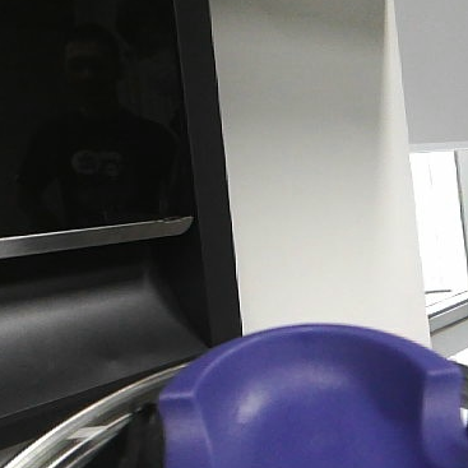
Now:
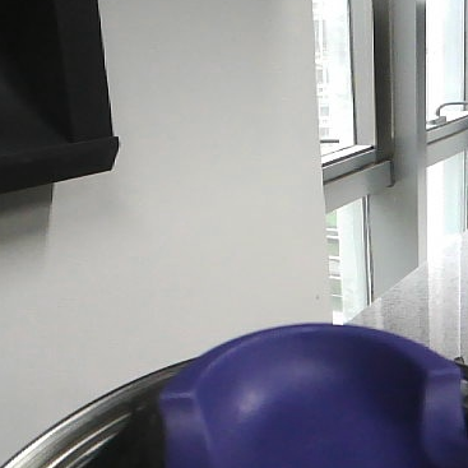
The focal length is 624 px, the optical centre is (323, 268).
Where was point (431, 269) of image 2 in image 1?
out of view
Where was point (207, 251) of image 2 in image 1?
hidden
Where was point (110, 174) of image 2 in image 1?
hidden
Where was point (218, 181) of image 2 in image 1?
hidden
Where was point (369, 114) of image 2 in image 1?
out of view
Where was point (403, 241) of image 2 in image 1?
out of view
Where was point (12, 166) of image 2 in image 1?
hidden
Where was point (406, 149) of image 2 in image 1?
out of view
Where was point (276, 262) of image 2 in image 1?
hidden
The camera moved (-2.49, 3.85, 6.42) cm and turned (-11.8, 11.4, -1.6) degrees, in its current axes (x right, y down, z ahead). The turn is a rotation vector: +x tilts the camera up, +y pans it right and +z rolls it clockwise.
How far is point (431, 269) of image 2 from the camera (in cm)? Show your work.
In image 1: out of view, so can't triangulate
Depth ≈ 108.9 cm
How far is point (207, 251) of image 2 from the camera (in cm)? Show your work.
In image 1: hidden, so can't triangulate
Depth ≈ 62.3 cm
